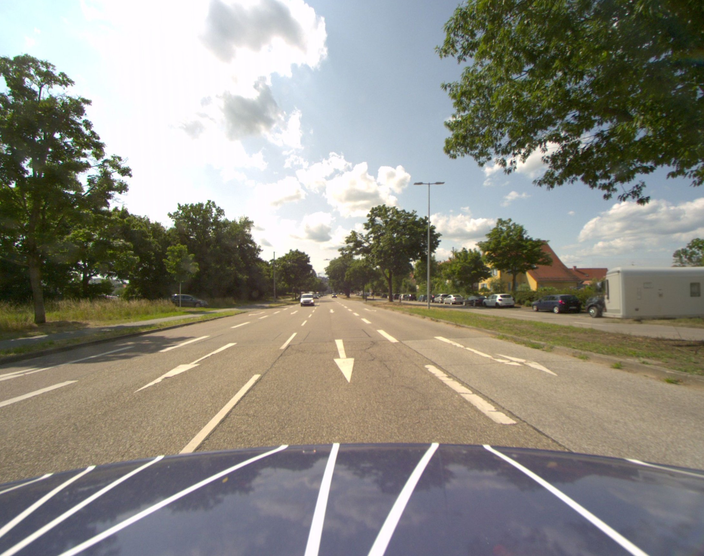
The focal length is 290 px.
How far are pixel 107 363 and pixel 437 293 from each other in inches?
2110

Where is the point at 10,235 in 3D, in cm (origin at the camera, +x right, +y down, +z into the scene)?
(-1494, -183, 1212)

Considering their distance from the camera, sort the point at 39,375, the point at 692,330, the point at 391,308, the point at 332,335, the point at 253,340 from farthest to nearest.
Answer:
the point at 391,308
the point at 692,330
the point at 332,335
the point at 253,340
the point at 39,375

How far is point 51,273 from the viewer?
27.6 m

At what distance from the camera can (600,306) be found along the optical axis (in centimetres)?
1979

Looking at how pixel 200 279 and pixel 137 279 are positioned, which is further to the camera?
pixel 200 279

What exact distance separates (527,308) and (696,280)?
15942 millimetres

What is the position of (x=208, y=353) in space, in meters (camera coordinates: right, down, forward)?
(-4.39, 2.29, 8.57)

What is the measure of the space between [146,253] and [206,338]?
89.5 feet

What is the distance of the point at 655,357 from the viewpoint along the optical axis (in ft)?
21.4

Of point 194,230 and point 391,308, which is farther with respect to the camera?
point 194,230

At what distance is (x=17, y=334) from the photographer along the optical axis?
11835 millimetres

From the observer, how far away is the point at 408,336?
1118cm

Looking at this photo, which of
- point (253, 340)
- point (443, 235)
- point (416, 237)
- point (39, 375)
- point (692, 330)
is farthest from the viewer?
point (443, 235)

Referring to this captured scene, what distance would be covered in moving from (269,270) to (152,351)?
199 ft

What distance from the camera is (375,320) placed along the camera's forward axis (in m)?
17.9

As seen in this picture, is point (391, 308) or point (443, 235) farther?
point (443, 235)

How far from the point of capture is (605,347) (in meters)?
7.55

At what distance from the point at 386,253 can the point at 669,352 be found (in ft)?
89.9

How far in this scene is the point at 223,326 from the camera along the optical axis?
1641 centimetres

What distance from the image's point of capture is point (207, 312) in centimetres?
2767

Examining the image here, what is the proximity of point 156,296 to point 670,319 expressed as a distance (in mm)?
50232

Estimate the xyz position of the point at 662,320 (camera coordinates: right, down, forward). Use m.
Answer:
(15.53, 2.18, 15.51)
